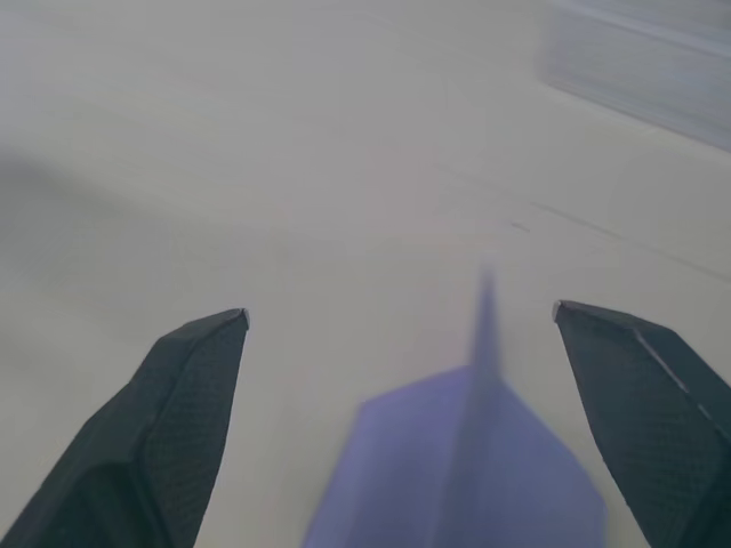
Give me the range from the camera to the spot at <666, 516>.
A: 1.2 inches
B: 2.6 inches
B: 2.6 inches

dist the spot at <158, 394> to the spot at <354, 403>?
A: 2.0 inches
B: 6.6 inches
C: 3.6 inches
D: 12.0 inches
C: 3.6 inches

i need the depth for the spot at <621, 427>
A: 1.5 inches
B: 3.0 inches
B: 3.0 inches

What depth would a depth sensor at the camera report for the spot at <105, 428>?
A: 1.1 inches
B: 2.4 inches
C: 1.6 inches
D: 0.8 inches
B: 2.4 inches

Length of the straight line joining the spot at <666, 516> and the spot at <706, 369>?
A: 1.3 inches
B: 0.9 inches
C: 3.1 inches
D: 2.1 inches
B: 0.9 inches

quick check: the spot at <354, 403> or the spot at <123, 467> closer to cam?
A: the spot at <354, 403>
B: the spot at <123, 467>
B: the spot at <123, 467>

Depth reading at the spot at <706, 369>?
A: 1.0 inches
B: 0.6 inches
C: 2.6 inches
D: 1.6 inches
C: 2.6 inches

